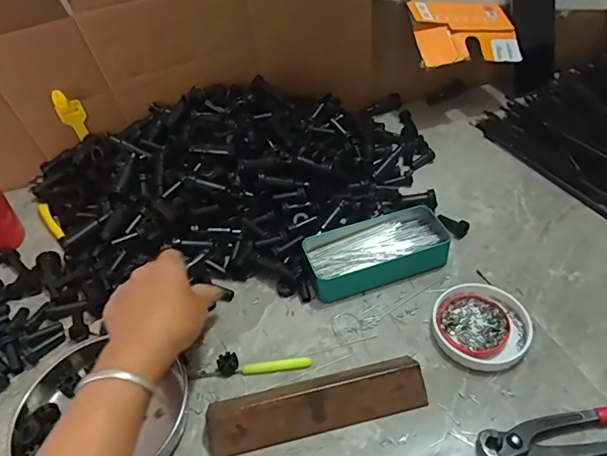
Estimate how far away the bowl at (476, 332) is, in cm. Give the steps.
Opposite edges: (431, 328), (534, 328)
True span across the view ≈ 10.0 cm
Span in pixels = 534 - 431 = 103 px
Focal length ≈ 470 px
Distance from the camera = focal length · true span / span in pixels = 470 · 10.0 / 103 = 45.6 cm
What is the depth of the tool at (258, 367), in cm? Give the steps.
Opposite edges: (190, 377), (312, 361)
True span across the view ≈ 11.3 cm
Span in pixels = √((312 - 190)² + (377 - 361)²) = 123 px
Distance from the camera = focal length · true span / span in pixels = 470 · 11.3 / 123 = 43.2 cm
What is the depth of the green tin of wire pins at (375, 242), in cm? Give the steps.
Opposite edges: (309, 276), (449, 232)
True span across the view ≈ 15.9 cm
Span in pixels = √((449 - 309)² + (276 - 232)²) = 147 px
Distance from the camera = focal length · true span / span in pixels = 470 · 15.9 / 147 = 50.8 cm
